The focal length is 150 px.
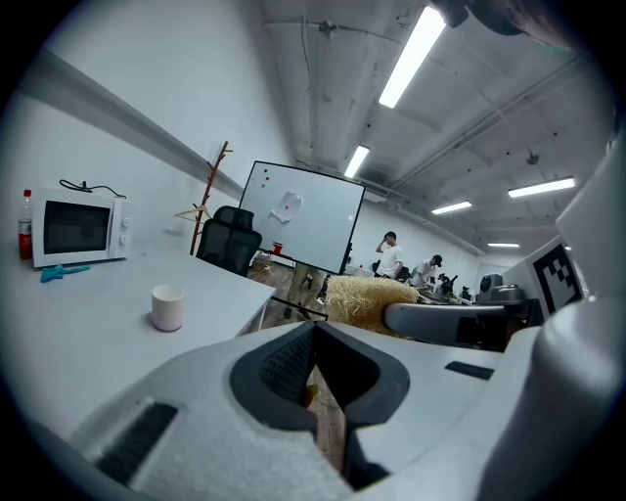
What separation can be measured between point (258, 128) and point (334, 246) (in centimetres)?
176.5

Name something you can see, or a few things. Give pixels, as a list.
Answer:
- loose cup (167, 307)

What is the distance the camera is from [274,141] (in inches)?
80.88

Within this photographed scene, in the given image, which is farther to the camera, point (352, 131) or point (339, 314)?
point (352, 131)

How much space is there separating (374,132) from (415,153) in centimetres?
91.5

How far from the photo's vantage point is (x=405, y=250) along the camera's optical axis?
416.7 cm

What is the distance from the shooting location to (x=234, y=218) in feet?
3.44

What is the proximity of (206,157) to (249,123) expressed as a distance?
74.7 centimetres

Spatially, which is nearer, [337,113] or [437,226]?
[337,113]

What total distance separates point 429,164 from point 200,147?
356.8cm

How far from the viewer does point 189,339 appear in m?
0.26

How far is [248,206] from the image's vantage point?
1378 mm

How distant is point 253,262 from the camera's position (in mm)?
3217

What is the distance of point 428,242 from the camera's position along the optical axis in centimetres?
409.1

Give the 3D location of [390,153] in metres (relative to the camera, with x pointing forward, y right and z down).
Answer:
(2.482, 1.587, -1.939)

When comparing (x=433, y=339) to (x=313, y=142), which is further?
(x=313, y=142)

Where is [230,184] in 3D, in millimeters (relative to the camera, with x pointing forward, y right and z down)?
(1611, -1014, -797)

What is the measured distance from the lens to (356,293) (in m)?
0.12
